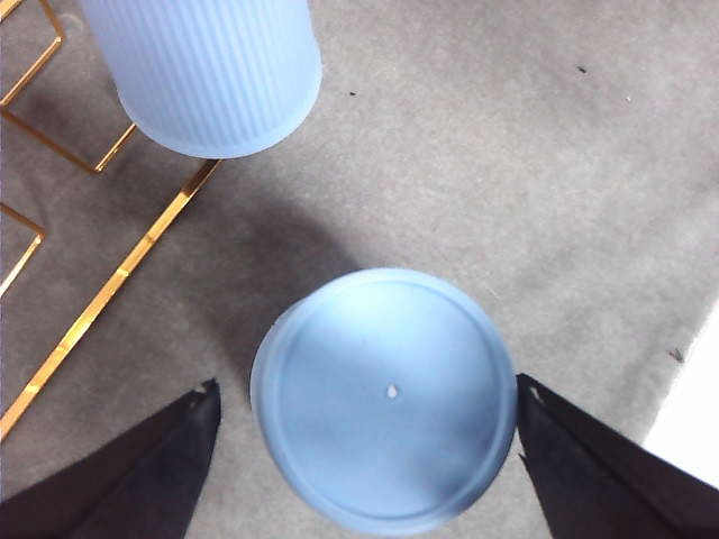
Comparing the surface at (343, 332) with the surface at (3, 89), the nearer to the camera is the surface at (343, 332).
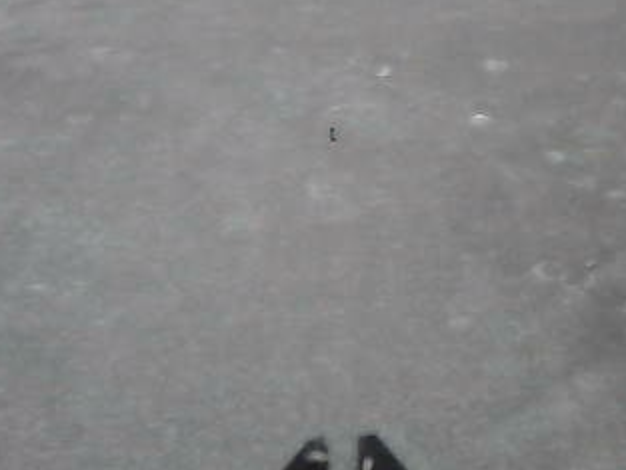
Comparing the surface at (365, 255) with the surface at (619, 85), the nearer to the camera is the surface at (365, 255).
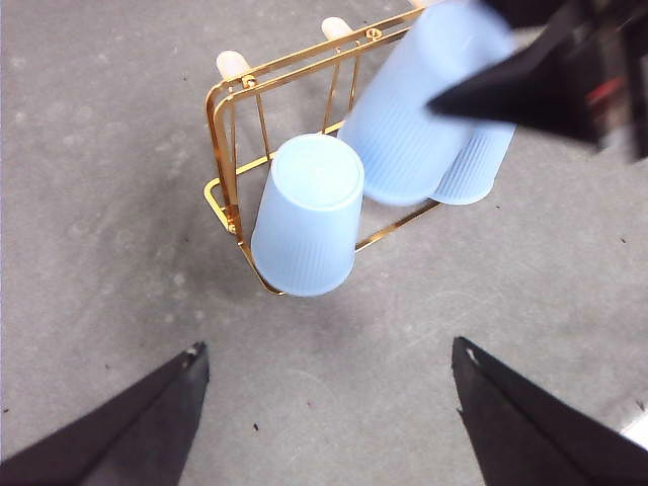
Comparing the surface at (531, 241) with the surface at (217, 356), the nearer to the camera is the surface at (217, 356).
